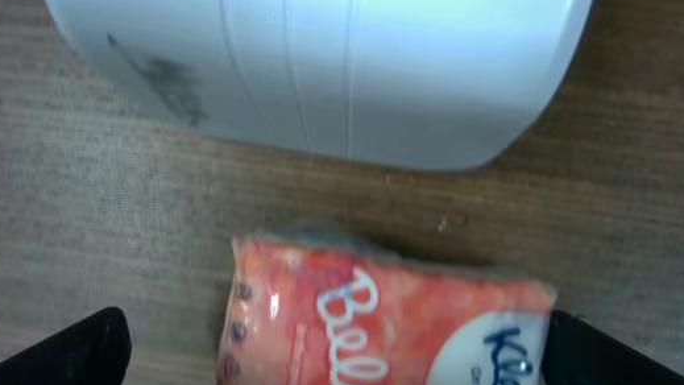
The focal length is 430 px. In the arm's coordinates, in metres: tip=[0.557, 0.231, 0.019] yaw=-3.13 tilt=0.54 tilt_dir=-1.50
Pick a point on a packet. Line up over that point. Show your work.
Packet: pixel (363, 332)
Going straight down, the gripper lands at: (333, 329)
Error right in the image ≈ 0.007 m
Error up in the image ≈ 0.001 m
Image right, in the arm's axes = (cos(yaw), sin(yaw)) = (cos(-3.13), sin(-3.13)) = (-1.000, -0.012)
Image up, in the arm's axes = (-sin(yaw), cos(yaw)) = (0.012, -1.000)
Move = error right * image right + error up * image up = 0.007 * (-1.000, -0.012) + 0.001 * (0.012, -1.000) = (-0.007, -0.001) m
Goal = tip + move = (0.557, 0.231) + (-0.007, -0.001) = (0.550, 0.230) m
Length of the move = sqrt((-0.007)^2 + (-0.001)^2) = 0.007 m
Lined up already (within 0.02 m)? 0.007 < 0.02, so yes
